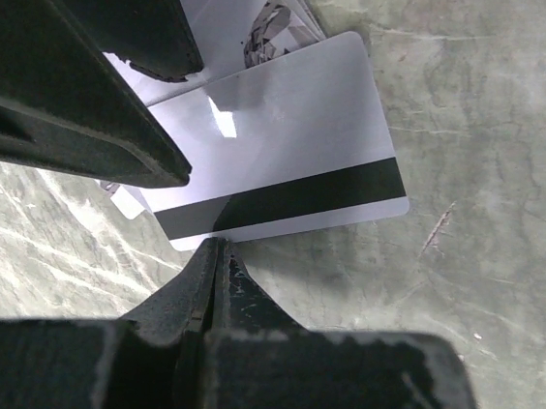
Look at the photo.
What is the distance between the camera and the spot at (359, 209)? Roughly is fine.
Answer:
0.13 m.
What is the distance between the camera and the spot at (74, 57)? Roughly is fine.
Answer:
0.06 m.
how about the spot at (269, 125), is it farther than 0.3 m from the camera
Return a boolean.
Answer:
False
The spot at (269, 125) to the spot at (365, 199), how far? Roughly is fine.
Answer:
0.04 m.
